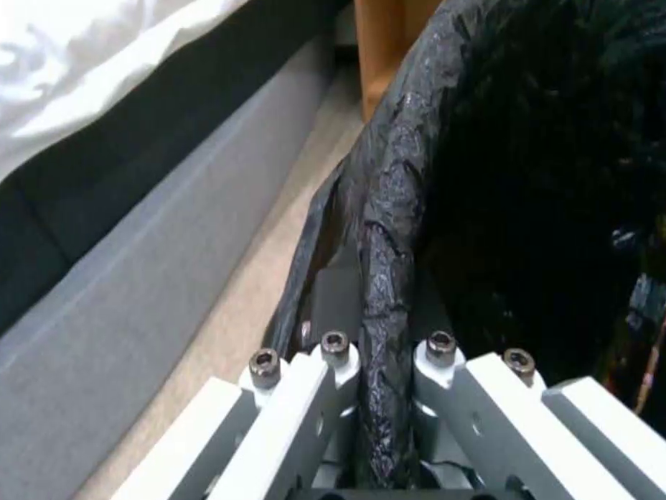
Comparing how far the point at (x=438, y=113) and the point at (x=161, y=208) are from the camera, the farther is the point at (x=161, y=208).
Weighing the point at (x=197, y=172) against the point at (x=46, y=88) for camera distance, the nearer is the point at (x=46, y=88).
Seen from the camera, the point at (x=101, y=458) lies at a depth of 18.6 in.
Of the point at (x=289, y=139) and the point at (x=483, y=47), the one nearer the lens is the point at (x=483, y=47).
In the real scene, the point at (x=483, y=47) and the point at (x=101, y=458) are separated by 22.5 in, point to point.
